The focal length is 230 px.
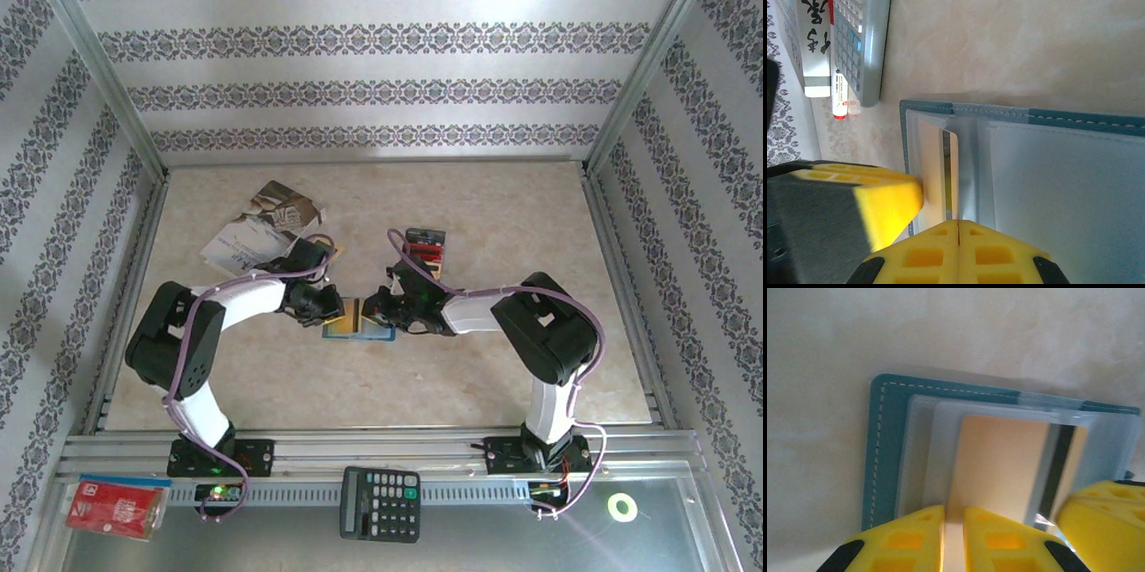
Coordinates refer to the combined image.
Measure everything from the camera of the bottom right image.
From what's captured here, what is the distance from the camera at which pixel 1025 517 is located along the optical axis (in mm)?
112

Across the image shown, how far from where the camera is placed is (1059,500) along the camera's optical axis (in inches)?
4.57

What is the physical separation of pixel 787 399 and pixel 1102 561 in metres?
0.123

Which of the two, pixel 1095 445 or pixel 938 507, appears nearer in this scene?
pixel 938 507

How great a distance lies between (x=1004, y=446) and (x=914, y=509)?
4.4cm

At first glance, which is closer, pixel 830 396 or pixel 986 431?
pixel 830 396

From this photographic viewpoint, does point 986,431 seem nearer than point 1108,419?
Yes

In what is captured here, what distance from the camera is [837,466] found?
7.7cm

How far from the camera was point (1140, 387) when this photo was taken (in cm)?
14.6

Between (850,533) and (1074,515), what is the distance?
0.305ft

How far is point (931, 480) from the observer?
0.089 m

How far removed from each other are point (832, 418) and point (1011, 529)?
0.065m

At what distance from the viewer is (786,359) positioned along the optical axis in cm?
6.2

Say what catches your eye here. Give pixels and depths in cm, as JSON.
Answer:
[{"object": "gold-tan card", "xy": [1003, 466], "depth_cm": 9.9}]

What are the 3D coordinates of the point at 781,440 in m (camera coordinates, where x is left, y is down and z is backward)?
(0.050, 0.002, -0.068)

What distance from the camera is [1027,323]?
93 mm

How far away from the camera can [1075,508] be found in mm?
101

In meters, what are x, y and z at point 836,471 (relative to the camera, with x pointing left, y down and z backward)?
(0.039, 0.013, -0.078)
